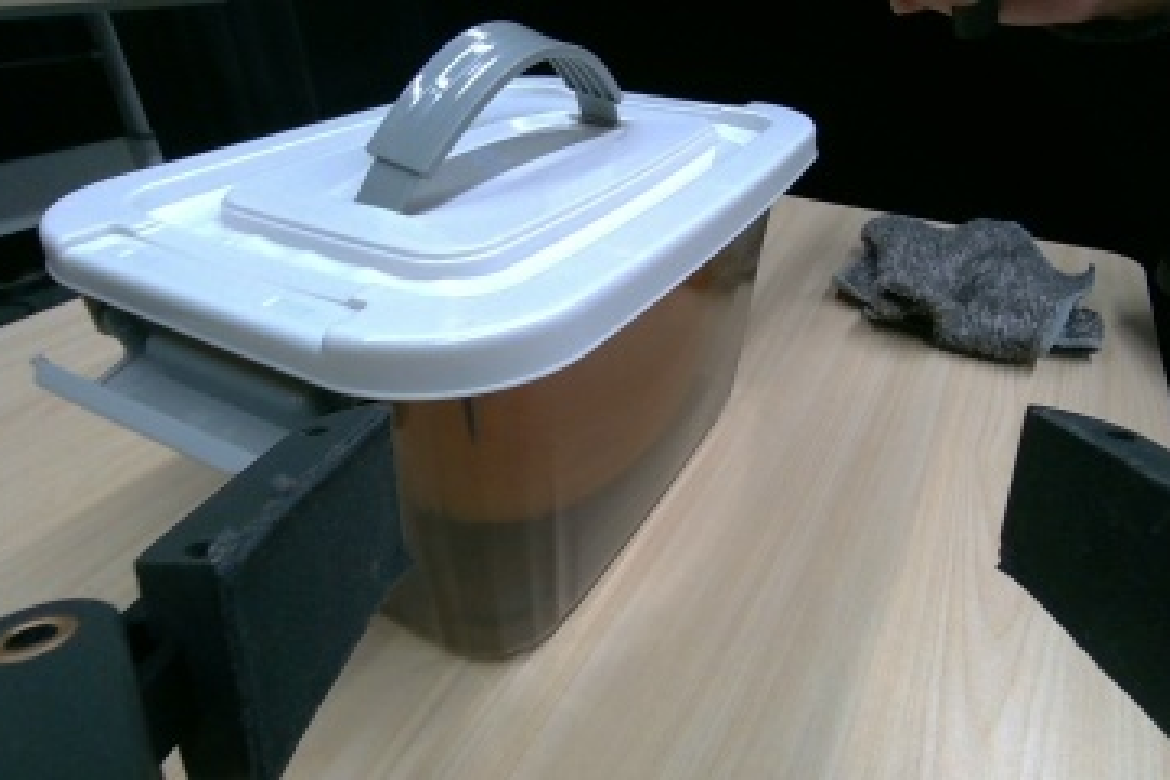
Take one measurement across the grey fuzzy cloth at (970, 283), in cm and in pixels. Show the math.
True size ~ 13.6 cm
Endpoints: (859, 260), (1091, 309)
Size in pixels = sqrt((1091 - 859)**2 + (309 - 260)**2) = 237 px
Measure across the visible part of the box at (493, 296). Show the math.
True size ~ 20.6 cm
Endpoints: (256, 139), (703, 435)
Size in pixels = sqrt((703 - 256)**2 + (435 - 139)**2) = 536 px
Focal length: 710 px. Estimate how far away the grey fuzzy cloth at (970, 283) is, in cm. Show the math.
Distance from the camera = focal length * true size / size in pixels = 710 * 13.6 / 237 = 40.7 cm
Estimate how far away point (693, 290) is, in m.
0.248
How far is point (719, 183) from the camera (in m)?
0.217
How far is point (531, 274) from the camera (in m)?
0.172
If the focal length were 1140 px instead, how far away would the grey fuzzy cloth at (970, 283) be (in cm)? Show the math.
Distance from the camera = focal length * true size / size in pixels = 1140 * 13.6 / 237 = 65.4 cm
